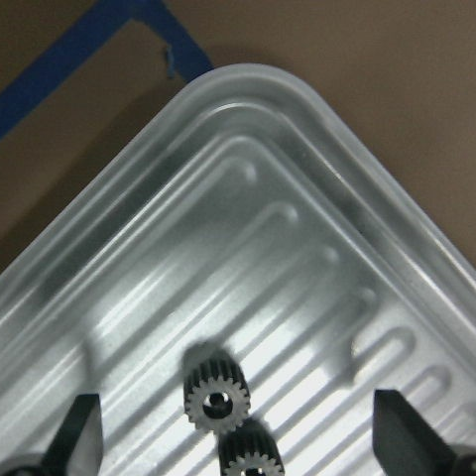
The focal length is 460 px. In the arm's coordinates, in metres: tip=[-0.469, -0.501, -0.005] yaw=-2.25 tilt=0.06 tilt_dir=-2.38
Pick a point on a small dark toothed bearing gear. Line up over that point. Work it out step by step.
Small dark toothed bearing gear: at (248, 451)
Spot straight below the gripper: (234, 404)
Error right in the image ≈ 0.004 m
Error up in the image ≈ -0.012 m
Image right, in the arm's axes = (cos(yaw), sin(yaw)) = (cos(-2.25), sin(-2.25)) = (-0.628, -0.778)
Image up, in the arm's axes = (-sin(yaw), cos(yaw)) = (0.778, -0.628)
Move = error right × image right + error up × image up = 0.004 × (-0.628, -0.778) + (-0.012) × (0.778, -0.628) = (-0.012, 0.004) m
Goal = tip + move = (-0.469, -0.501) + (-0.012, 0.004) = (-0.481, -0.497) m
Distance to move = √((-0.012)² + 0.004²) = 0.013 m
Lined up already (within 0.02 m)? 0.013 < 0.02, so yes
